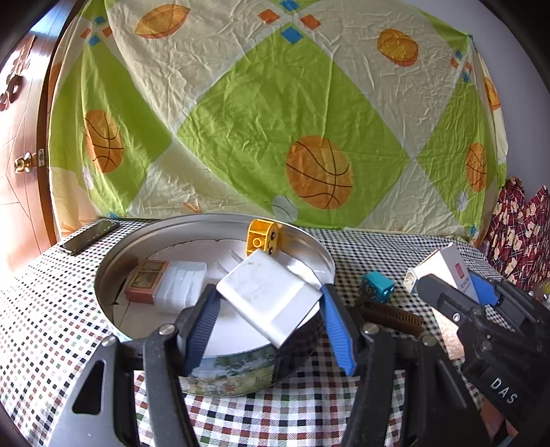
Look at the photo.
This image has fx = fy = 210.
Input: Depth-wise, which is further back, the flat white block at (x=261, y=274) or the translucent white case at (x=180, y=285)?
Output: translucent white case
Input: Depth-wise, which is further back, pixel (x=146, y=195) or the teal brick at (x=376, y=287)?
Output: pixel (x=146, y=195)
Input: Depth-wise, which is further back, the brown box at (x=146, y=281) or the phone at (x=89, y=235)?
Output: phone
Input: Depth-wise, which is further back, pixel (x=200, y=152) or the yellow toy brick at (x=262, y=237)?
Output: pixel (x=200, y=152)
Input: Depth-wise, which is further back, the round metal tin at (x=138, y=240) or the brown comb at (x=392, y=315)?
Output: round metal tin
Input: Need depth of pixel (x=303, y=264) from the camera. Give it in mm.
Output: 301
